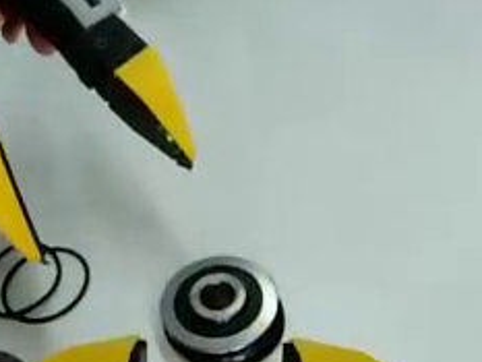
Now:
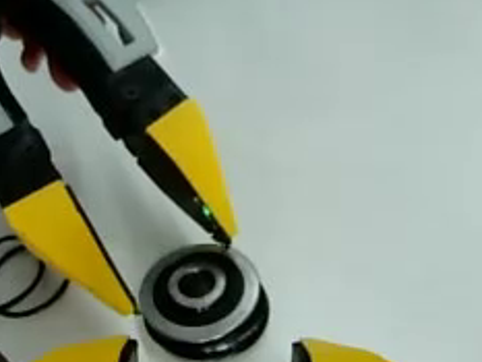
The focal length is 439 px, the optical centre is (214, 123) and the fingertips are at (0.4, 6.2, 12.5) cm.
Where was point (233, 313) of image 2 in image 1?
[252, 325]
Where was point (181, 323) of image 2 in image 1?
[201, 334]
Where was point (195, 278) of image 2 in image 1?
[216, 290]
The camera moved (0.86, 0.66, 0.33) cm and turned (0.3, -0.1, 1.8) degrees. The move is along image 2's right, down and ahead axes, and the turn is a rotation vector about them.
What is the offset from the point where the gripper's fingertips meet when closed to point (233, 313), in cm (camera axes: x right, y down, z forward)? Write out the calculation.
In image 1: (252, 325)
Lens distortion: too large to triangulate
Estimated depth ≈ 12.9 cm
Right of the camera ≈ 0.6 cm
Down from the camera ≈ 6.0 cm
From the fingertips = (right, down, depth) - fingertips = (0.6, 6.0, 12.9) - (0.4, 6.2, 12.5) = (0.2, -0.2, 0.4) cm
Between the fingers? yes
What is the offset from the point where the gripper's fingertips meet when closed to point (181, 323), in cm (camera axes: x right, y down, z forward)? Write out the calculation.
In image 1: (201, 334)
Lens distortion: too large to triangulate
Estimated depth ≈ 13.0 cm
Right of the camera ≈ -1.1 cm
Down from the camera ≈ 6.4 cm
From the fingertips = (right, down, depth) - fingertips = (-1.1, 6.4, 13.0) - (0.4, 6.2, 12.5) = (-1.5, 0.2, 0.5) cm
Between the fingers? yes
